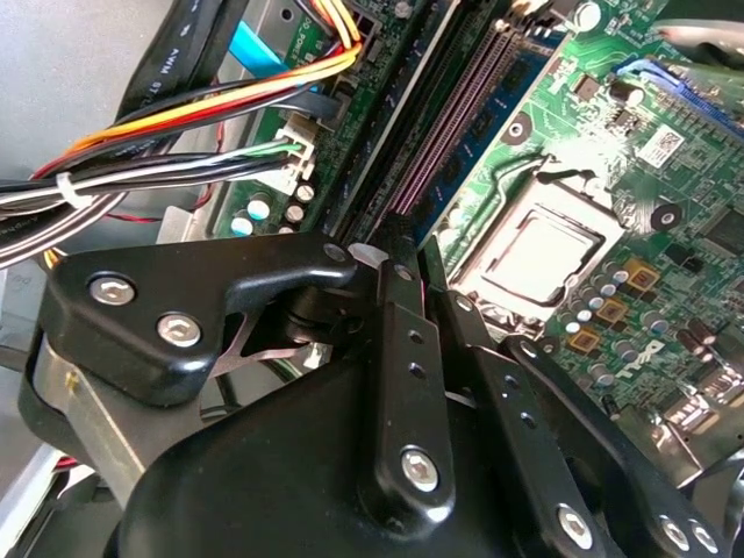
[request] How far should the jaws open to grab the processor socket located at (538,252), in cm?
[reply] 5.5cm
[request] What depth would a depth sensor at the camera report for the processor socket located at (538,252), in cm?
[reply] 18.1cm
